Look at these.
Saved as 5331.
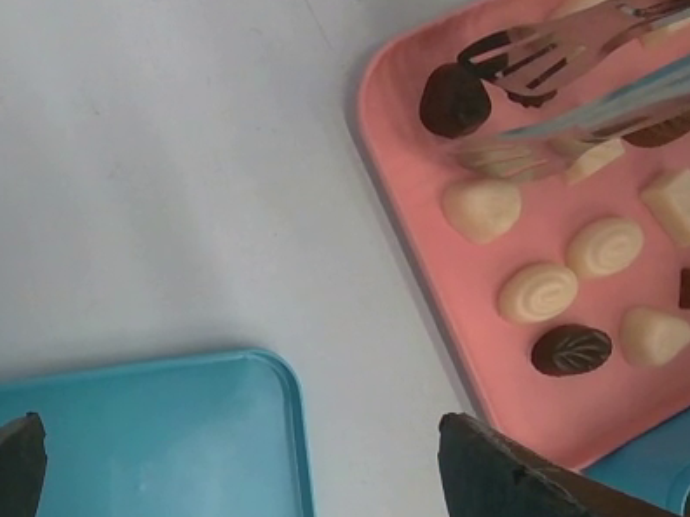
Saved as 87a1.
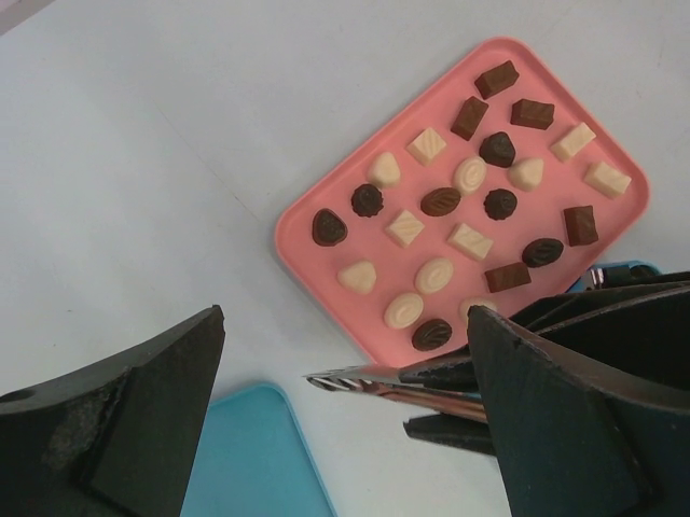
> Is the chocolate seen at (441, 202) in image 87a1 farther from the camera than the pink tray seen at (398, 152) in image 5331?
Yep
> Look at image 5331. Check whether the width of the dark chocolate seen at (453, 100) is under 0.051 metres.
Yep
